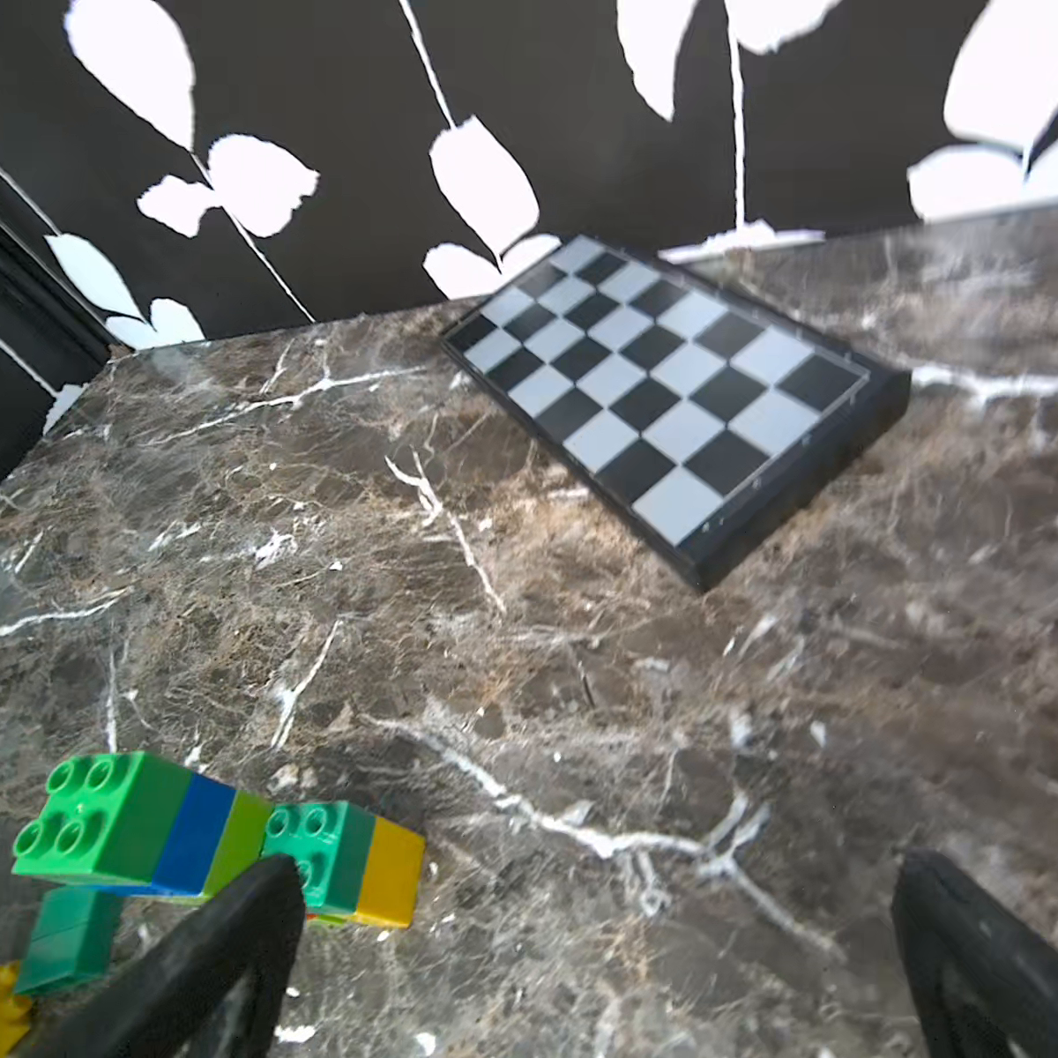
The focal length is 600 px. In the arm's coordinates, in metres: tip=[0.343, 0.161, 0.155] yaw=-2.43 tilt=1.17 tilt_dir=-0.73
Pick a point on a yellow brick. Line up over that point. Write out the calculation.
Yellow brick: pixel (398, 846)
Going straight down, the gripper lands at: (711, 980)
Offset right in the picture ≈ -0.119 m
Offset up in the picture ≈ 0.042 m
Picture right, in the arm's axes = (cos(yaw), sin(yaw)) = (cos(-2.43), sin(-2.43)) = (-0.757, -0.653)
Picture up, in the arm's axes = (-sin(yaw), cos(yaw)) = (0.653, -0.757)
Move = offset right × picture right + offset up × picture up = -0.119 × (-0.757, -0.653) + 0.042 × (0.653, -0.757) = (0.118, 0.046) m
New position = tip + move = (0.343, 0.161) + (0.118, 0.046) = (0.461, 0.207) m
Length of the move = √(0.118² + 0.046²) = 0.127 m
Lined up to begin with (within 0.02 m)? 0.127 ≥ 0.02, so no
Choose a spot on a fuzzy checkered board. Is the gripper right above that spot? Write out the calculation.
Fuzzy checkered board: pixel (693, 402)
Going straight down, the gripper lands at: (711, 980)
Offset right in the picture ≈ 0.024 m (as if seen from straight overhead; perspective puts the point's pixel left of the landing spot)
Offset up in the picture ≈ 0.236 m
Picture right, in the arm's axes = (cos(yaw), sin(yaw)) = (cos(-2.43), sin(-2.43)) = (-0.757, -0.653)
Picture up, in the arm's axes = (-sin(yaw), cos(yaw)) = (0.653, -0.757)
Move = offset right × picture right + offset up × picture up = 0.024 × (-0.757, -0.653) + 0.236 × (0.653, -0.757) = (0.136, -0.194) m
New position = tip + move = (0.343, 0.161) + (0.136, -0.194) = (0.479, -0.033) m
Length of the move = √(0.136² + (-0.194)²) = 0.237 m
Lined up (within 0.02 m)? 0.237 ≥ 0.02, so no
